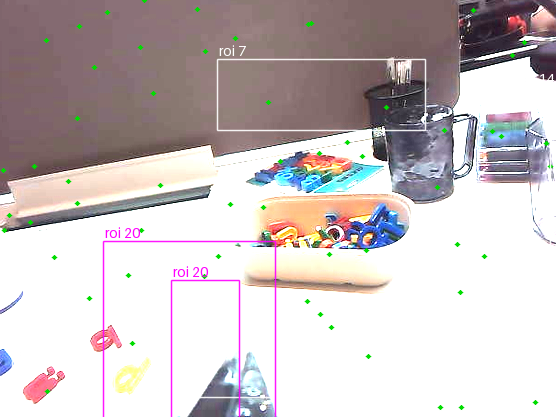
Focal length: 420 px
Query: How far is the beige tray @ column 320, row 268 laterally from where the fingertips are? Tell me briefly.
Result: 4.0 cm to the right or so.
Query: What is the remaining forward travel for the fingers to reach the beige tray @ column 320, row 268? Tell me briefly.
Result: About 21.8 cm, forward only.
